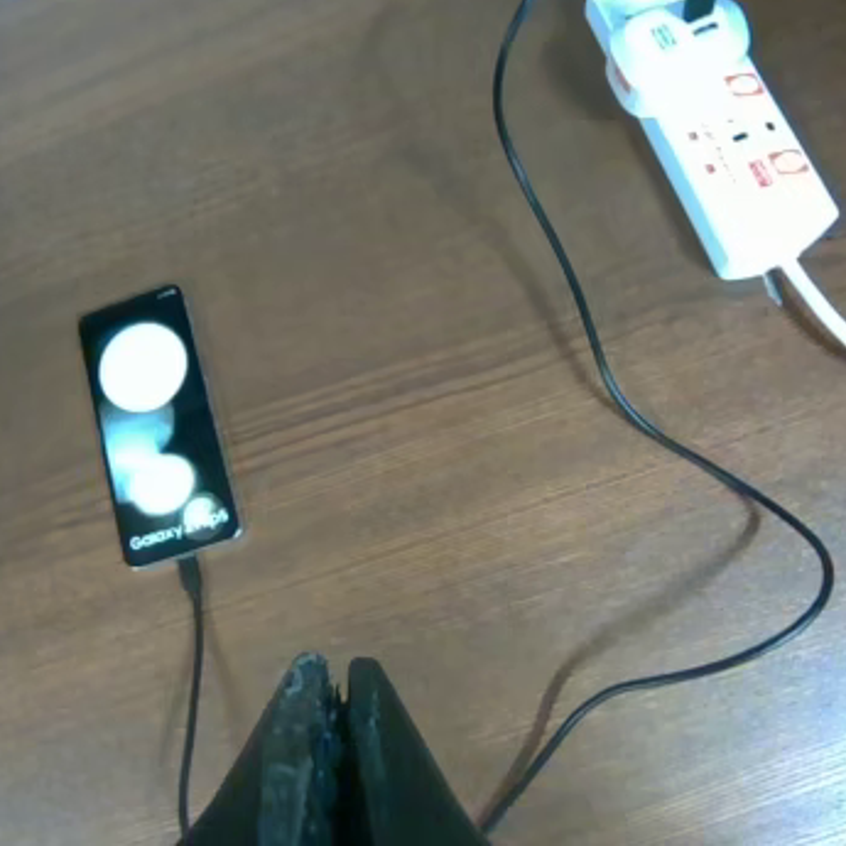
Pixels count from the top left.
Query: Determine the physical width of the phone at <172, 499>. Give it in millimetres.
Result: 69 millimetres
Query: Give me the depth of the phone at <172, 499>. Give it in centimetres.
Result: 46.3 centimetres
